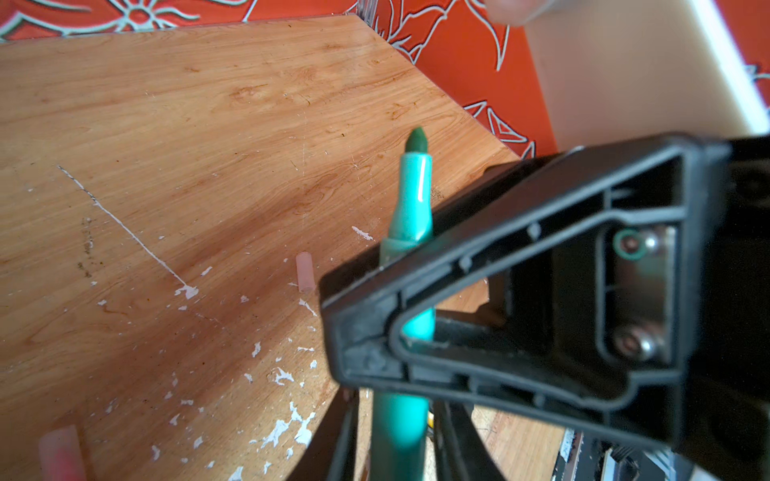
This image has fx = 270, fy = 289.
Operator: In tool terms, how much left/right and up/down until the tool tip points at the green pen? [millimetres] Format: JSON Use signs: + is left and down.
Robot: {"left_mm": -5, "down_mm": -57}
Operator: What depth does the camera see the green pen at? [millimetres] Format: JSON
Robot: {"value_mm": 67}
